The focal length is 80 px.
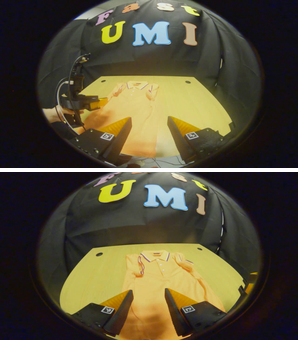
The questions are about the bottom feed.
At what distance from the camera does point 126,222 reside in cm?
51.6

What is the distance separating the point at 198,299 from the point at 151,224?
24.62 inches

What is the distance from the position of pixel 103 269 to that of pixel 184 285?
387 mm

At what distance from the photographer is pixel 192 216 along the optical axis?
1.681 feet

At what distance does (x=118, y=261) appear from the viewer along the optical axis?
405mm

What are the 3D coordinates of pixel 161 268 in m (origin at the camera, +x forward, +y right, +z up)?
(0.353, 0.063, -0.057)

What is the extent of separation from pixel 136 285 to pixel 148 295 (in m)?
0.063

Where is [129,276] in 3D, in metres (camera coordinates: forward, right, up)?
(0.300, -0.082, -0.089)

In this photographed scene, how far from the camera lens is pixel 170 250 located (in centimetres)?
54.6

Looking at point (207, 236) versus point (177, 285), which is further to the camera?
point (207, 236)

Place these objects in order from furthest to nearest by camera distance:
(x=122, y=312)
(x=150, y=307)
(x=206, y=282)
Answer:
(x=206, y=282) > (x=150, y=307) > (x=122, y=312)

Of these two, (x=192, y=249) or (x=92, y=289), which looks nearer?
(x=92, y=289)

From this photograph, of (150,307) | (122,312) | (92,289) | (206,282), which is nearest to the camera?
(122,312)

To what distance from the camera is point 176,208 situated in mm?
465

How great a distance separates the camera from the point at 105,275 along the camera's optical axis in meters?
0.298

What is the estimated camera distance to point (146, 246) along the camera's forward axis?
59.8 cm

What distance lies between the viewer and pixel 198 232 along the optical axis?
620 millimetres

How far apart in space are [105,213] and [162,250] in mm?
592

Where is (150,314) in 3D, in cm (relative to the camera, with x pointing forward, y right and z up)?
(15.8, 0.4, -18.5)

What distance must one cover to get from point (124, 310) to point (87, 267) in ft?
1.368

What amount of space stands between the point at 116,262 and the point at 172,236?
1.738ft

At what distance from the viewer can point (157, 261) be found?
40.5cm

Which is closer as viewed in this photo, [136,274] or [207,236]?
[136,274]
